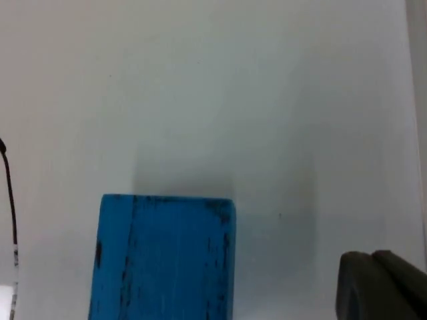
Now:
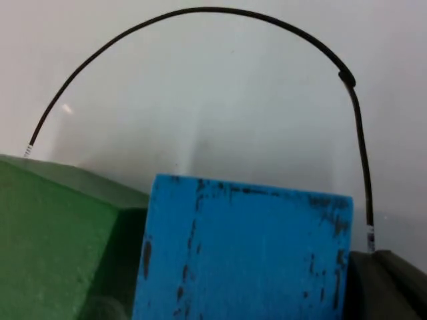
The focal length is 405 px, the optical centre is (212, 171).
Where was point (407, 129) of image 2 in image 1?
[41, 178]
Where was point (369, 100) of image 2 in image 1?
[18, 161]
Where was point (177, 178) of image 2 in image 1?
moved
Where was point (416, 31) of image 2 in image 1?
[45, 112]
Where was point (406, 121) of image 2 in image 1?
[40, 173]
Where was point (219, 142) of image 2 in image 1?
out of view
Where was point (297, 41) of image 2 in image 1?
out of view
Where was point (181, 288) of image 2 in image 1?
moved
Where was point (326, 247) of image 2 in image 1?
moved
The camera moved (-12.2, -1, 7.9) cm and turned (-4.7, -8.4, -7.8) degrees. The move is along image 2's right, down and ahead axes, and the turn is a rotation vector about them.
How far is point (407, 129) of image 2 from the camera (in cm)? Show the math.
Same point in image 1: (41, 178)
Lens distortion: small
Corrected for the turn = (41, 178) rotated by (4.7, 8.4, 7.8) degrees = (109, 127)
Parallax in x = 109 - 407 = -298 px
Pixels from centre = 109 - 212 = -103 px
Depth = (focal length * move right - pixels from centre * move ahead) / parallax = (405 * (-12.2) - (-103) * 7.9) / (-298) = (-4941 - (-813.7)) / (-298) = -4127.3 / (-298) = 13.9 cm
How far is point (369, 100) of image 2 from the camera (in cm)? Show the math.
Same point in image 1: (18, 161)
Lens distortion: small
Corrected for the turn = (18, 161) rotated by (4.7, 8.4, 7.8) degrees = (90, 108)
Parallax in x = 90 - 369 = -279 px
Pixels from centre = 90 - 212 = -122 px
Depth = (focal length * move right - pixels from centre * move ahead) / parallax = (405 * (-12.2) - (-122) * 7.9) / (-279) = (-4941 - (-963.8)) / (-279) = -3977.2 / (-279) = 14.3 cm
